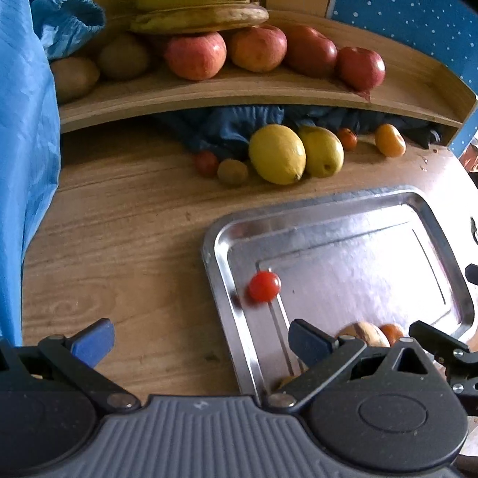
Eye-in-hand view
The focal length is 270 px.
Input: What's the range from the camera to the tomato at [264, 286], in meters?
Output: About 0.204 meters.
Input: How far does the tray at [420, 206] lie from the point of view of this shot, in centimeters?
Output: Roughly 26.3 centimeters.
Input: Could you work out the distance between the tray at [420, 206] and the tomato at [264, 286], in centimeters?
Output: Close to 25.5 centimeters.
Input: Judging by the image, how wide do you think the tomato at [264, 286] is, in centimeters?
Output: My estimate is 2.7 centimeters.
